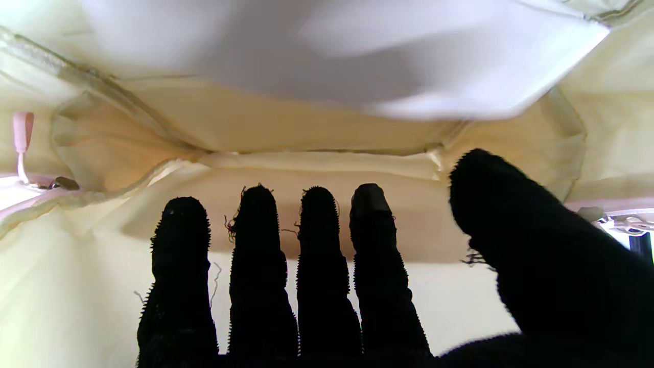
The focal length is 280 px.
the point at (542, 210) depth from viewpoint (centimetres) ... 6
